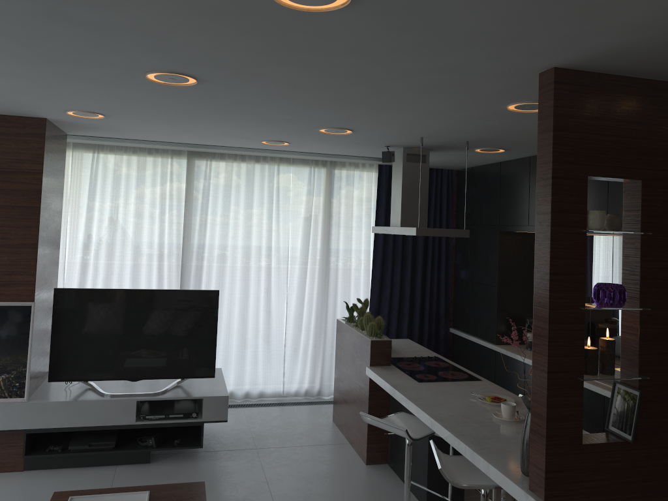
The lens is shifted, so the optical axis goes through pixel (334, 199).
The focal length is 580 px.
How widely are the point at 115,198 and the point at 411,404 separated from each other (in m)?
3.64

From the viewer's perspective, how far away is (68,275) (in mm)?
5620

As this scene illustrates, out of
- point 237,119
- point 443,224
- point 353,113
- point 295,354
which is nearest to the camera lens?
point 353,113

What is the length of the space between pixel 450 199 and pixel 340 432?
283 centimetres

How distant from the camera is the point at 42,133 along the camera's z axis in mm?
4236

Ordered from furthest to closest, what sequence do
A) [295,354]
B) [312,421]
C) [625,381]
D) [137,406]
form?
[295,354] → [312,421] → [137,406] → [625,381]

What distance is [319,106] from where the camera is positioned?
11.3 ft

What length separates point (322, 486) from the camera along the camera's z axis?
4.08 meters

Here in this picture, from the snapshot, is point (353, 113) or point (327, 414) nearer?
point (353, 113)

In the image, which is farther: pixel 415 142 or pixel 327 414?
pixel 327 414

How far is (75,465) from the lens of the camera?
13.8 ft

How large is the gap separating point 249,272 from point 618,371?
161 inches

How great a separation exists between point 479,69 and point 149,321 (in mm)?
3270

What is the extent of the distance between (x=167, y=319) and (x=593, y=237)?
3.66 m

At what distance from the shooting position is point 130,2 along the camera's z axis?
1.91 metres

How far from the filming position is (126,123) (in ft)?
14.3

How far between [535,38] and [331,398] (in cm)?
497

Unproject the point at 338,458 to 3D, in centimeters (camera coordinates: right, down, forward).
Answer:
(4, 207, 460)

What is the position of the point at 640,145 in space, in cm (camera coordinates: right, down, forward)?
(134, -23, 252)

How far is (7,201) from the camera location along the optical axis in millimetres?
4160

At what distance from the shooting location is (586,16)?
1.87m

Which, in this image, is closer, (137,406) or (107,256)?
(137,406)

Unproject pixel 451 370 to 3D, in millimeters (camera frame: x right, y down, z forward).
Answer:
(913, 1332, 4467)
